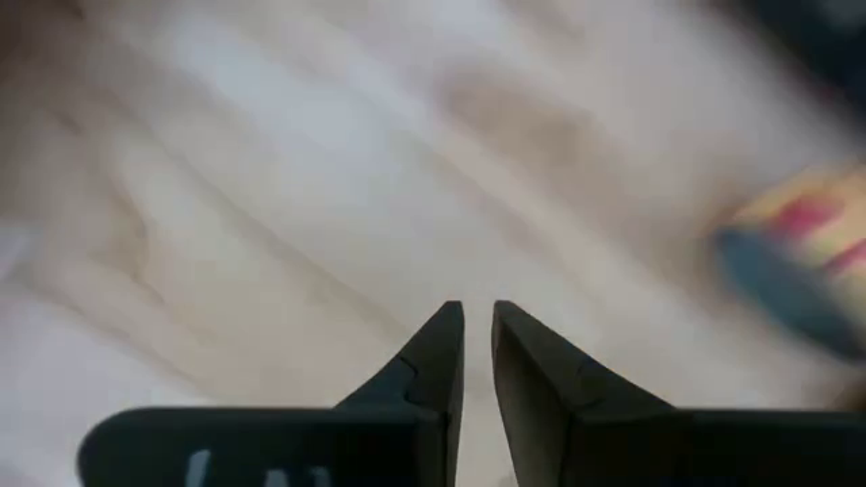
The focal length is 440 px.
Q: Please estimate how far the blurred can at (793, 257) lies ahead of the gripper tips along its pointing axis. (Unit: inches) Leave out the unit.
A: 3.0
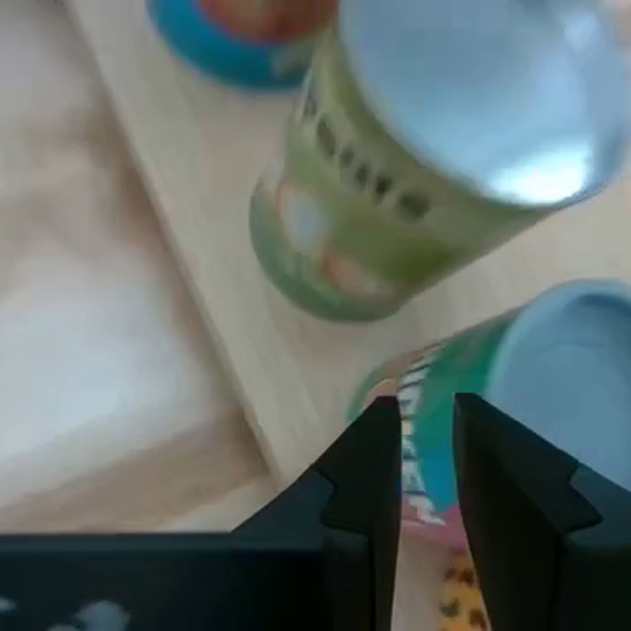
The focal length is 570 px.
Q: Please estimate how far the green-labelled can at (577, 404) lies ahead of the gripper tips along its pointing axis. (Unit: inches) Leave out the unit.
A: 0.8
